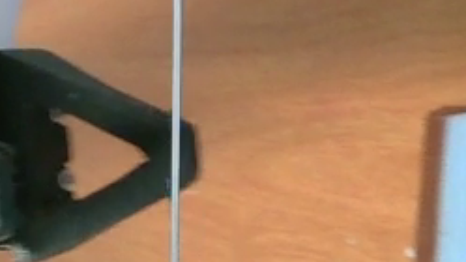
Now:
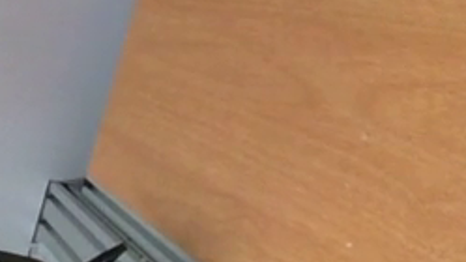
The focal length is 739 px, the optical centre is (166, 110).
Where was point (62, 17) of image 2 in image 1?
out of view
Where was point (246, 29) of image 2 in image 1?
hidden
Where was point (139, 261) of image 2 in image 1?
out of view
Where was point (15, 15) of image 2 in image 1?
out of view
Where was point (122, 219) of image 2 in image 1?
out of view
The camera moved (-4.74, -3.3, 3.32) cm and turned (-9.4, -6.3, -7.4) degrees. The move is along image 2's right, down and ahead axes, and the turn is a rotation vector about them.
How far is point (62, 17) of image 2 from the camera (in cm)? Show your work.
Same point in image 1: out of view, so can't triangulate
Depth by eye ≈ 78.1 cm
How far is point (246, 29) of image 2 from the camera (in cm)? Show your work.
Same point in image 1: hidden, so can't triangulate
Depth by eye ≈ 54.5 cm
